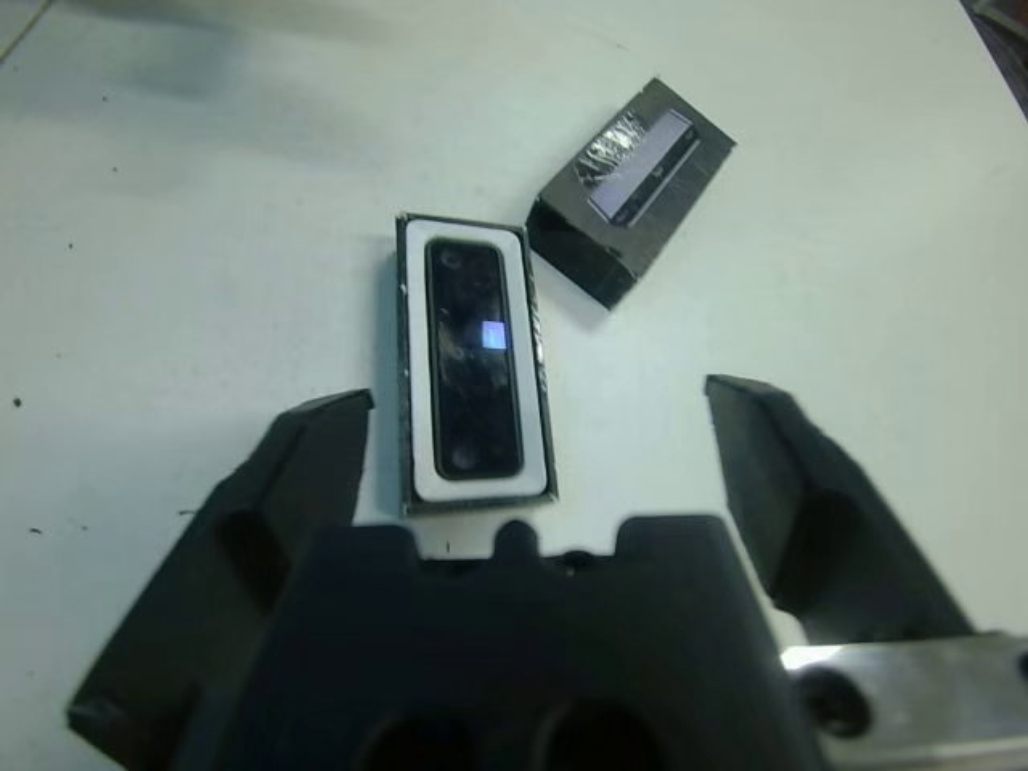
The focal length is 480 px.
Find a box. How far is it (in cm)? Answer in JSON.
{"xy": [469, 484], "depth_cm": 14.4}
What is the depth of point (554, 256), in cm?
19.9
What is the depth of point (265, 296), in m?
0.162
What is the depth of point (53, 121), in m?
0.158
